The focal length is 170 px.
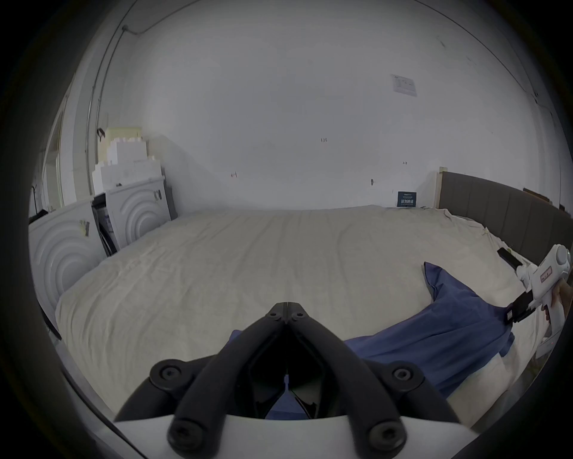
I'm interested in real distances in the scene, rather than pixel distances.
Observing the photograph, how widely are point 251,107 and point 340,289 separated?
3.968 feet

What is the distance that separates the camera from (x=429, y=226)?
0.664 m

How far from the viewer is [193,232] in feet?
2.539

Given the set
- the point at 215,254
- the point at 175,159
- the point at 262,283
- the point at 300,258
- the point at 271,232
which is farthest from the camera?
the point at 175,159

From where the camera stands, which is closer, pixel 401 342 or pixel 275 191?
pixel 401 342

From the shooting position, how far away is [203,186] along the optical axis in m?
1.199

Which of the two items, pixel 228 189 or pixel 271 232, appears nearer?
pixel 271 232

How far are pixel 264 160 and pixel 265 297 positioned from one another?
963 millimetres

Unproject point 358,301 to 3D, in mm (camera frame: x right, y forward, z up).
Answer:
(160, 336, -159)

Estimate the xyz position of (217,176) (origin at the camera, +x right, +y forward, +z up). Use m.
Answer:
(-0.521, 1.161, 0.402)

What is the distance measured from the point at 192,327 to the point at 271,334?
318 mm

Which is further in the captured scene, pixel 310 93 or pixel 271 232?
pixel 310 93

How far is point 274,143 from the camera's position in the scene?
1.042m

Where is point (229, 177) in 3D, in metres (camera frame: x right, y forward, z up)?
(-0.424, 1.157, 0.382)

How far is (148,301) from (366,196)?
1288 mm

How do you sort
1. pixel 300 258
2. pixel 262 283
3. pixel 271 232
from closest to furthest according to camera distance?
pixel 262 283 → pixel 300 258 → pixel 271 232

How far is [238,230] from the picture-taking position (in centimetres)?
78.1

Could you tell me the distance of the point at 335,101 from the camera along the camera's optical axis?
0.889m

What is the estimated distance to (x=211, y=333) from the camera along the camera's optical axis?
270mm

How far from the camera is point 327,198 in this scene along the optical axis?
1.138m

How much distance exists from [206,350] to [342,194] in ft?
3.702

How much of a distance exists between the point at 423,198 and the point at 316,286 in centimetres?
125.7

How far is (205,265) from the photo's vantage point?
492 millimetres
